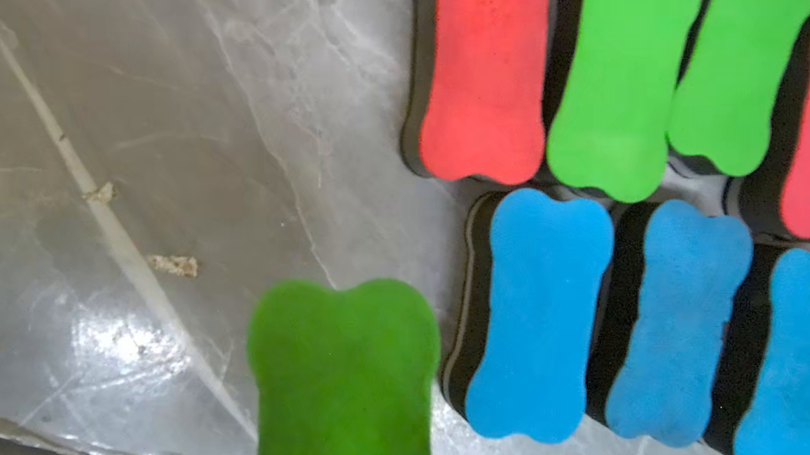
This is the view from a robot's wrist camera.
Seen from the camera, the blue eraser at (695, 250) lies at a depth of 5.9 inches.
